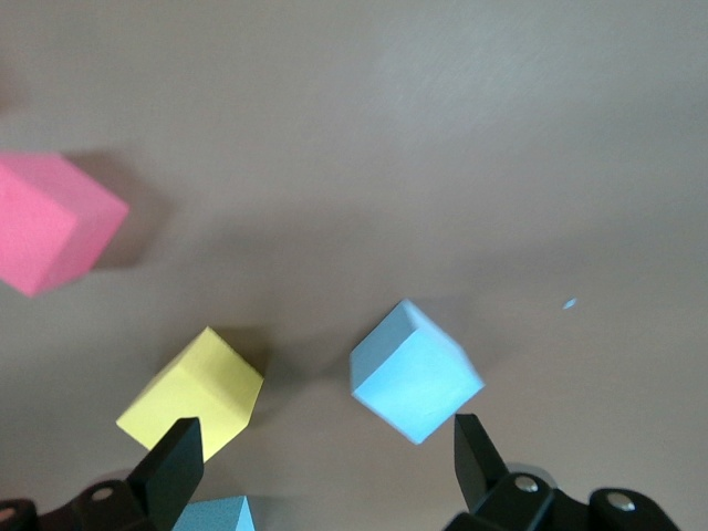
Prompt: If the hot-pink cube at (60, 218) were reflected across the gripper in the camera view, which side of the gripper would it end up on, right or left?
Response: right

Prompt: If a person looks straight into the lens, is the hot-pink cube at (60, 218) on their right side relative to the yellow block at (207, 384)?
Response: yes

Prompt: Which is horizontally closer to the image's right edge, the yellow block at (207, 384) or the light blue foam cube at (414, 376)?
Response: the light blue foam cube

Prompt: If a scanner read this picture from top to bottom, which of the hot-pink cube at (60, 218) or the light blue foam cube at (414, 376) would get scanned last?
Response: the light blue foam cube

Prompt: If I widen the canvas only on the side where the light blue foam cube at (414, 376) lies relative to the gripper, do I extend the left or right edge?
Response: right

